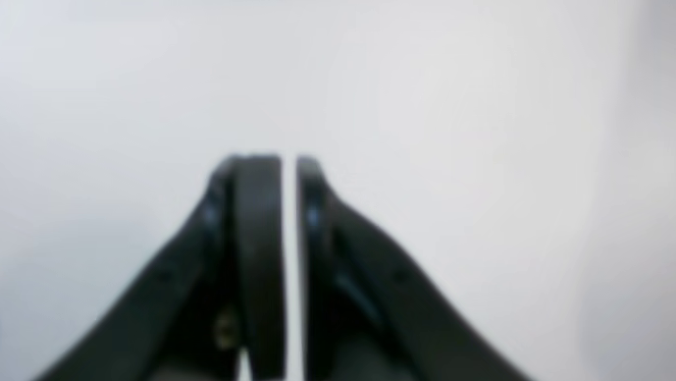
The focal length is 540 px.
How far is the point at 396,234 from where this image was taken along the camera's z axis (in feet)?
0.63

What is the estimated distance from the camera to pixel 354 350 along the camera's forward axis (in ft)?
0.28

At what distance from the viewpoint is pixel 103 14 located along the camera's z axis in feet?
0.59

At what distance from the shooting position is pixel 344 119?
0.641 feet

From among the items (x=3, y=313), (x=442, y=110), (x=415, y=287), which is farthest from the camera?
(x=442, y=110)

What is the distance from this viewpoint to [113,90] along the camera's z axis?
0.18 meters

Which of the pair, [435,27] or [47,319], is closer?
[47,319]

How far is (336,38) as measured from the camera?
0.657 ft

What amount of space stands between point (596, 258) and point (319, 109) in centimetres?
11.8

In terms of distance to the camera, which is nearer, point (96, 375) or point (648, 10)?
point (96, 375)

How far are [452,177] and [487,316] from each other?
0.168 feet

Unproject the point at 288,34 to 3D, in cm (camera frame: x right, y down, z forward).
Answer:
(-1.8, -5.5, 19.6)

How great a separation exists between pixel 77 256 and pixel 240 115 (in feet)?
0.23

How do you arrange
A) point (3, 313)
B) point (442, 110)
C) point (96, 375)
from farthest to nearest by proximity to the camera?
1. point (442, 110)
2. point (3, 313)
3. point (96, 375)

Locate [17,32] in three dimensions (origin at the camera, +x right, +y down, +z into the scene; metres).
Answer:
(-0.105, -0.052, 0.171)

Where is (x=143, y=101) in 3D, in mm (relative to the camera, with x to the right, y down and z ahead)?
(-65, -30, 178)

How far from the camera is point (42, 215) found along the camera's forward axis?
16.3 cm

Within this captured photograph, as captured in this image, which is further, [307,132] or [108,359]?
[307,132]

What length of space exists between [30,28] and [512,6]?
0.575ft

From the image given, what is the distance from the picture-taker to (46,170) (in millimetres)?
166

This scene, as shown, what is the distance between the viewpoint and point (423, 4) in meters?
0.21

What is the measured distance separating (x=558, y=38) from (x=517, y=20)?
18mm

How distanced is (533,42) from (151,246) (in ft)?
0.53
